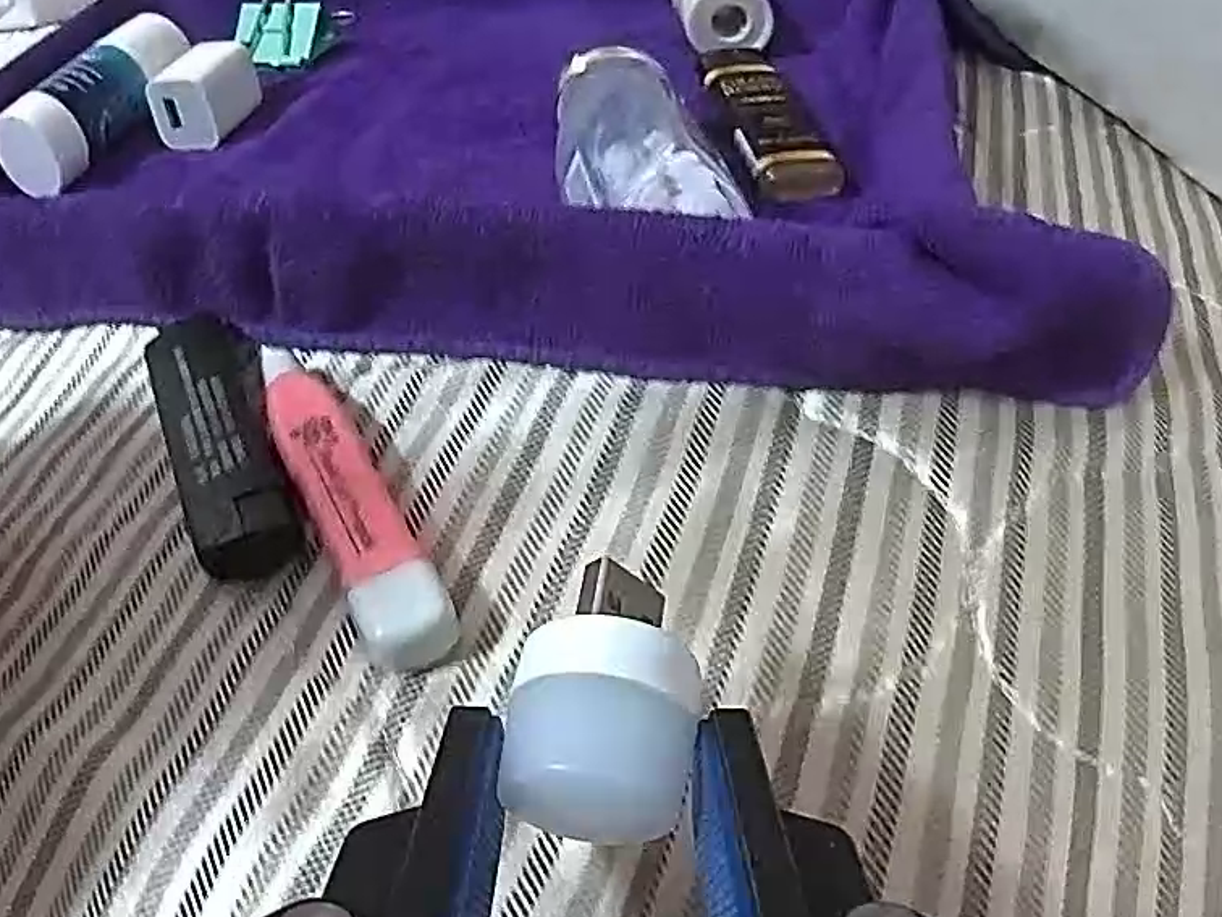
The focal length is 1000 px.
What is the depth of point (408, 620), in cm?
16.0
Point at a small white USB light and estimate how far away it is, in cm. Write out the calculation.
Pixel: (600, 738)
Edges: (511, 679), (695, 729)
Size in pixels = √((695 − 511)² + (729 − 679)²) = 191 px
Real size ≈ 2.2 cm
Depth = focal length × real size / size in pixels = 1000 × 2.2 / 191 = 11.5 cm
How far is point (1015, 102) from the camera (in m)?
0.291
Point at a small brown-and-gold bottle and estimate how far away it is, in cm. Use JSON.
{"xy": [770, 131], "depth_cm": 25.1}
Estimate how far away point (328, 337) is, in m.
0.222
